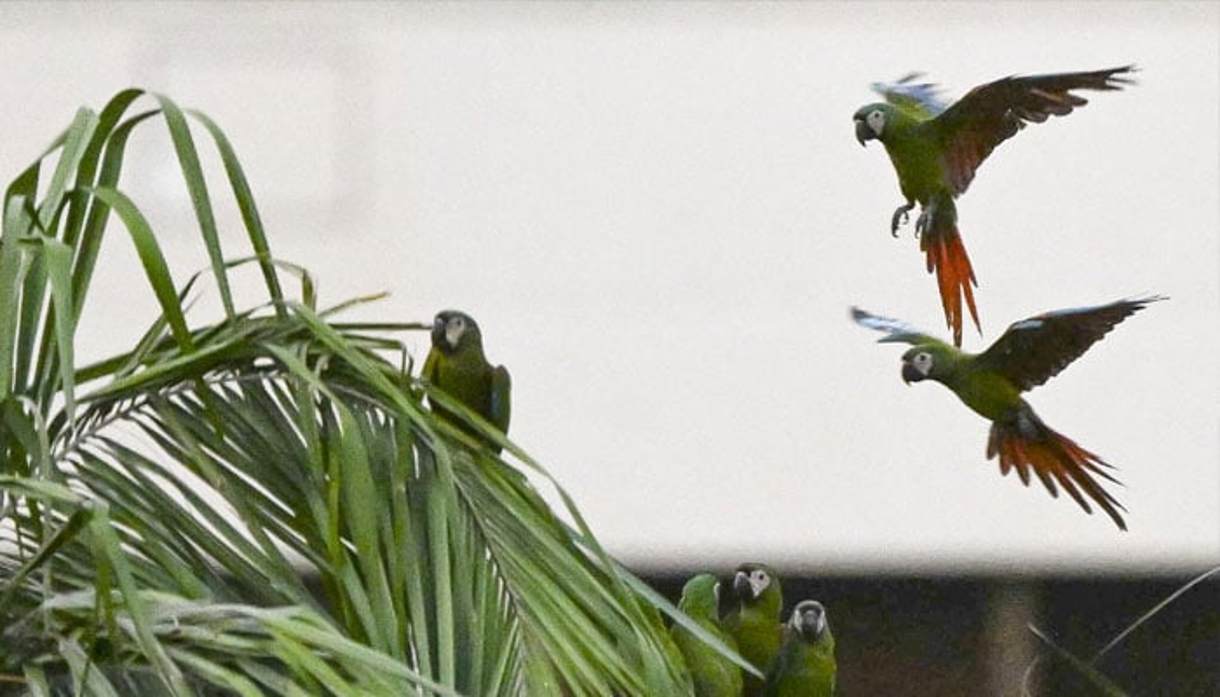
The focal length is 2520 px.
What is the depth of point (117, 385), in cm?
343.2
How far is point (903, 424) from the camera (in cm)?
489.4
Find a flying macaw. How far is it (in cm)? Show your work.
Location: (1016, 377)
Edges: (853, 311), (1125, 509)
Span in pixels = √((1125 - 853)² + (509 - 311)²) = 336 px
Actual span ≈ 46.0 cm
Depth = focal length · actual span / span in pixels = 2520 · 46.0 / 336 = 345.0 cm
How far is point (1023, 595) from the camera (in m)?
4.760
